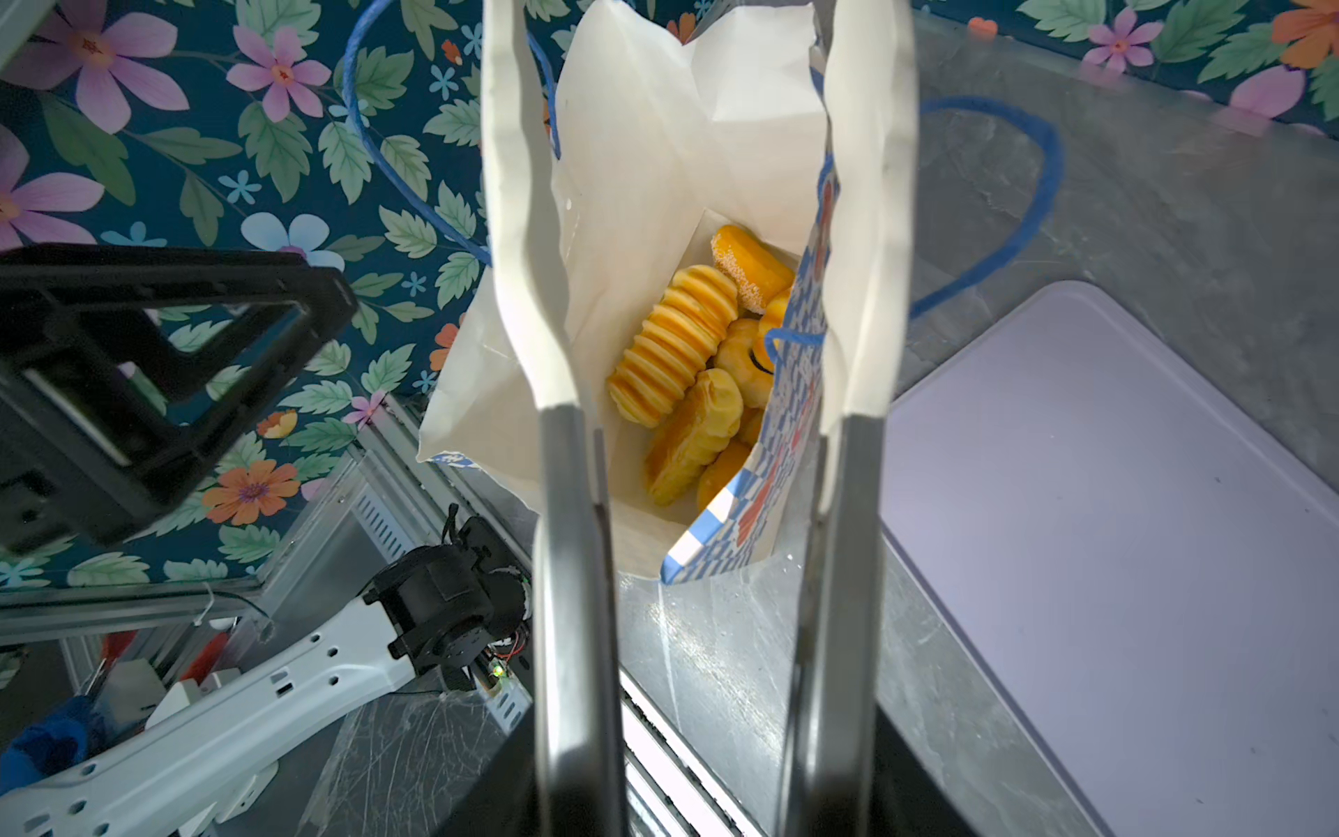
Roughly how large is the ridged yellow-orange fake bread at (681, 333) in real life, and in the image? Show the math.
Actual span ≈ 14.4 cm
Edge pixels: (624, 417), (722, 274)
Span in pixels = √((722 − 624)² + (417 − 274)²) = 173 px
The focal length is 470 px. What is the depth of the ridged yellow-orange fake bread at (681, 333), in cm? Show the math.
Depth = focal length × actual span ÷ span in pixels = 470 × 14.4 ÷ 173 = 39.1 cm
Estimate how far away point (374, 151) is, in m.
0.455
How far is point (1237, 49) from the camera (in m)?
0.401
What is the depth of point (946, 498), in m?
0.410
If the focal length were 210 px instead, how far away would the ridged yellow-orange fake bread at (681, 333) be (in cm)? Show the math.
Depth = focal length × actual span ÷ span in pixels = 210 × 14.4 ÷ 173 = 17.5 cm
